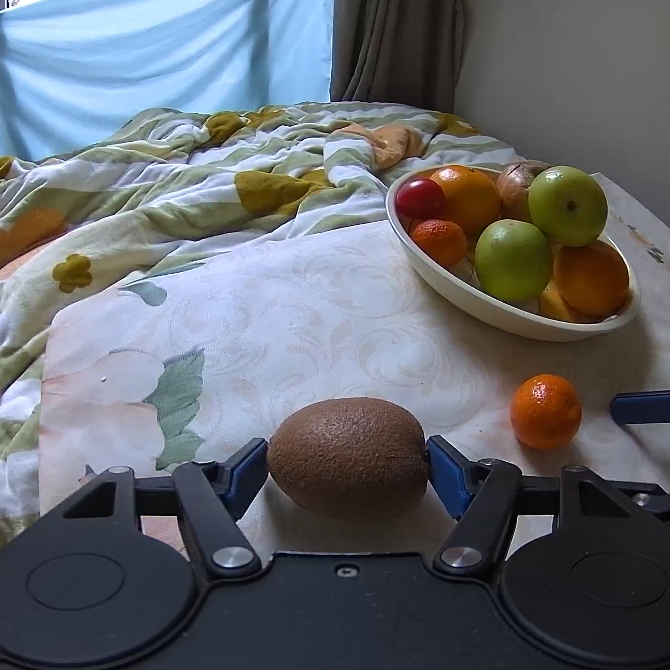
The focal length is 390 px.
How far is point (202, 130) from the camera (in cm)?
81.7
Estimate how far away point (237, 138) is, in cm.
83.2
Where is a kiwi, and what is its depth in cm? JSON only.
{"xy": [346, 457], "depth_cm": 12.4}
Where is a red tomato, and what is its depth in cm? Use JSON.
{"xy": [420, 197], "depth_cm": 23.6}
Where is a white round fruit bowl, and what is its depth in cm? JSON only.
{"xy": [513, 319], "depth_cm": 19.2}
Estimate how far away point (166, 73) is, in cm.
93.1
